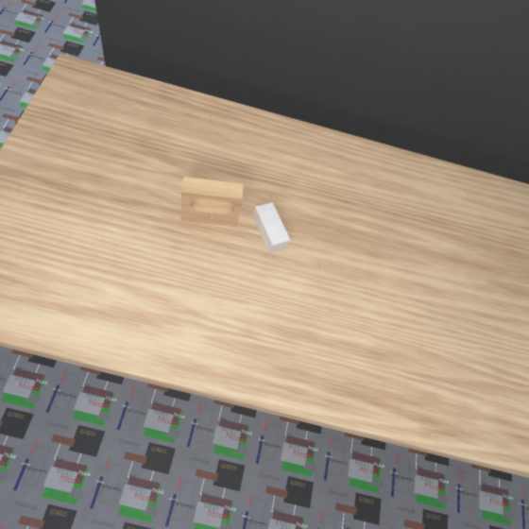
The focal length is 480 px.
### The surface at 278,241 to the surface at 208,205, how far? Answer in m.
0.139 m.

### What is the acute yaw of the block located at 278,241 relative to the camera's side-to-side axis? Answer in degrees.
67°.

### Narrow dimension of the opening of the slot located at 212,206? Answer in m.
0.039 m.

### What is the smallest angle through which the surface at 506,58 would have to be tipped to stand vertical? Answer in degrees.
0°.

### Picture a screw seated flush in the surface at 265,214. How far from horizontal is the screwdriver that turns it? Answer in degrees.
89°.

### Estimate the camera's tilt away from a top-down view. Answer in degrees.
28°.

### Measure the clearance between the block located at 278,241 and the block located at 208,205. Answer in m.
0.029 m.

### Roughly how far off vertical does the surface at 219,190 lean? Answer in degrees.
90°.

